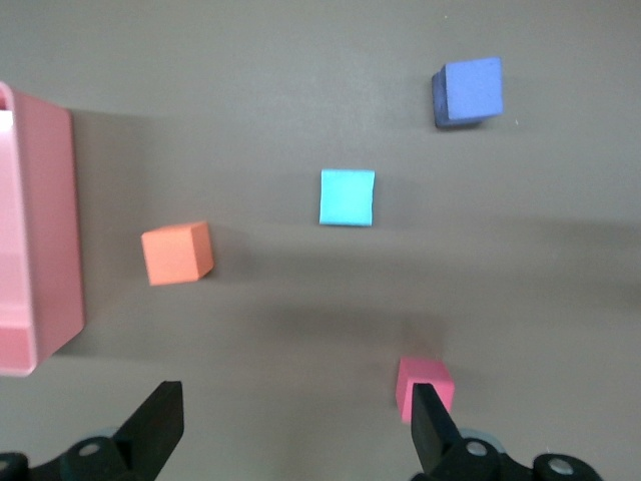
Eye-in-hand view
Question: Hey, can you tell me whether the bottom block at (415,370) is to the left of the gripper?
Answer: nope

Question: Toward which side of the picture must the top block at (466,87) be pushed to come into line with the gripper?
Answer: left

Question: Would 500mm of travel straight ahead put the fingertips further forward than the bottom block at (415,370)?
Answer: yep

